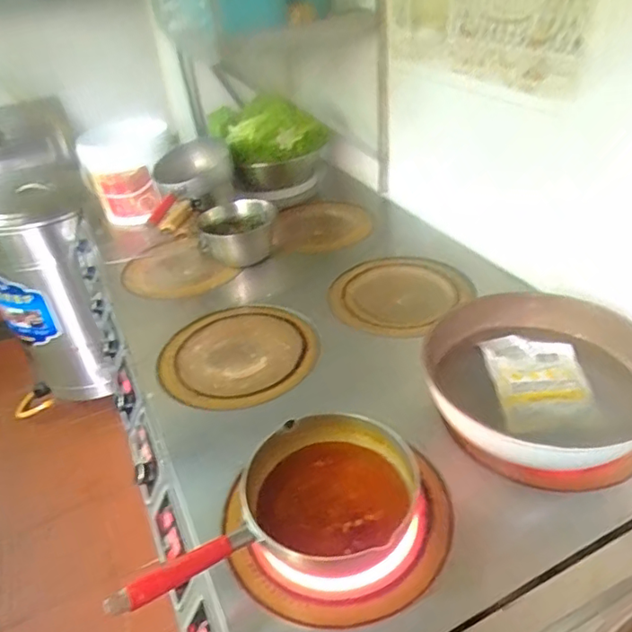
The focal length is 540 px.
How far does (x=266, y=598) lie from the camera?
1.978ft

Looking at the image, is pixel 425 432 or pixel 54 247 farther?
pixel 54 247

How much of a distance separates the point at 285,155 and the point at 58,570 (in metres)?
1.390

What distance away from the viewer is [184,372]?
3.100 ft

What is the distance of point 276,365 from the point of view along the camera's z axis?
93.7 centimetres

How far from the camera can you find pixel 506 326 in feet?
2.944

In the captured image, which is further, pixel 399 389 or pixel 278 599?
pixel 399 389

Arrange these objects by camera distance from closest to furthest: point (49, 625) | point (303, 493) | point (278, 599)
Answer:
point (278, 599)
point (303, 493)
point (49, 625)

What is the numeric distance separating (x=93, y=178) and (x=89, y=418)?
1.013 meters

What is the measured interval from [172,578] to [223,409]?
1.154 feet

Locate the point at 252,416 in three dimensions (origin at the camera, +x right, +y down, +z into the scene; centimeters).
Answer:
(-10.4, 16.7, 88.8)

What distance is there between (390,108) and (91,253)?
3.092 feet

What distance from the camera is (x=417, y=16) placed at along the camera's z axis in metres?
1.201

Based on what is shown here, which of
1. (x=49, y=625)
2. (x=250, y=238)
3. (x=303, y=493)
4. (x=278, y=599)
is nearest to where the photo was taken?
(x=278, y=599)

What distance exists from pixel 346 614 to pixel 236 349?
19.95 inches

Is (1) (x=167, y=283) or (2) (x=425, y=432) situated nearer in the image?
(2) (x=425, y=432)

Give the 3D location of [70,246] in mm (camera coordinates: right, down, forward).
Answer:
(-750, -213, 1644)

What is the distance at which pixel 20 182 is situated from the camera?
179.8cm

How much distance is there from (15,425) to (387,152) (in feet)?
5.897

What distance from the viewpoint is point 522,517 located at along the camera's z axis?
765 millimetres

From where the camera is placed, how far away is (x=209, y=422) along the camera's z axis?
0.876 m

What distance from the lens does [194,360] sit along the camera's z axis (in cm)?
95.6

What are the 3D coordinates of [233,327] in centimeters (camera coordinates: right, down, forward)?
(-15.9, 2.2, 104.1)
